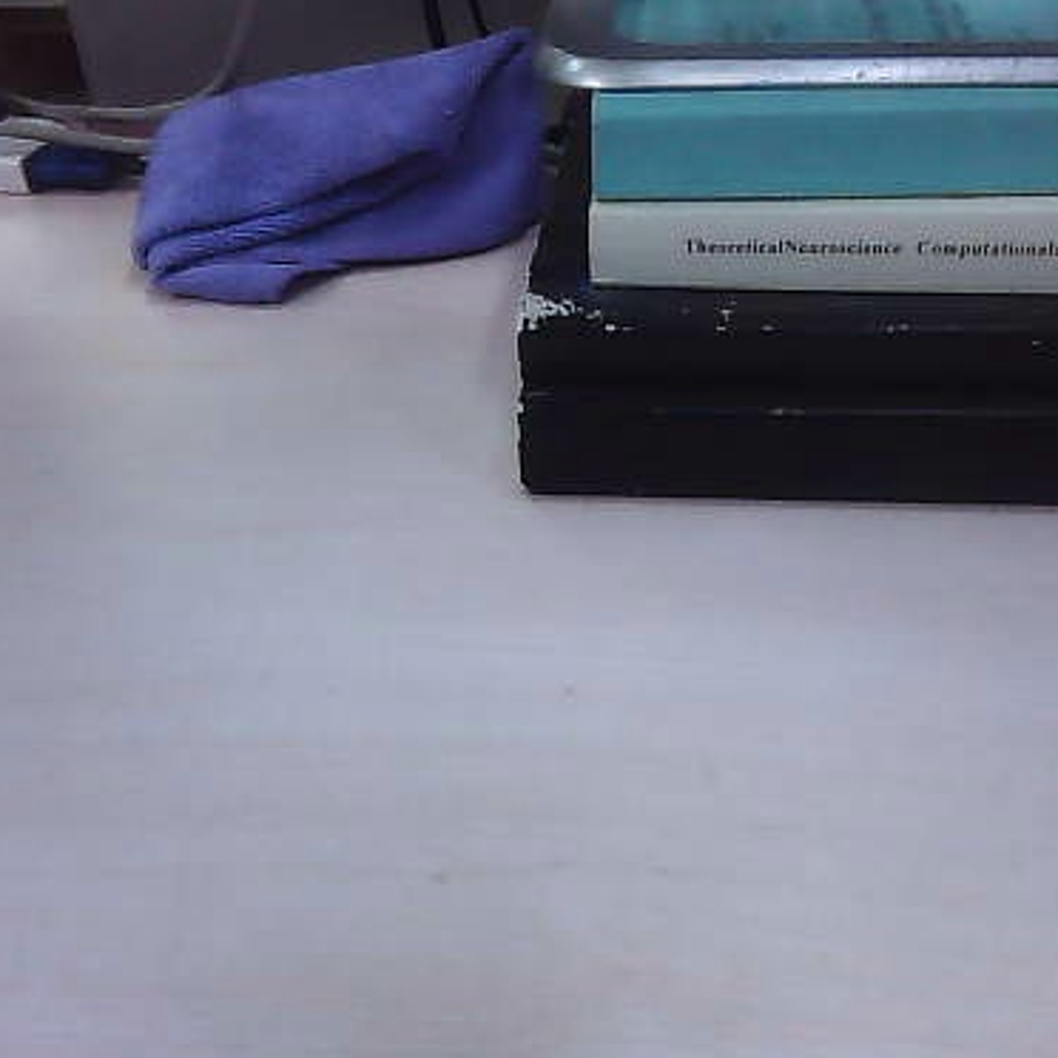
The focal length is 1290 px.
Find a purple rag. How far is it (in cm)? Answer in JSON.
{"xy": [402, 157], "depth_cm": 48.6}
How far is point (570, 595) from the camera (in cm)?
33.2
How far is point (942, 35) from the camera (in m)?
0.37
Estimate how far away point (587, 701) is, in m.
0.30
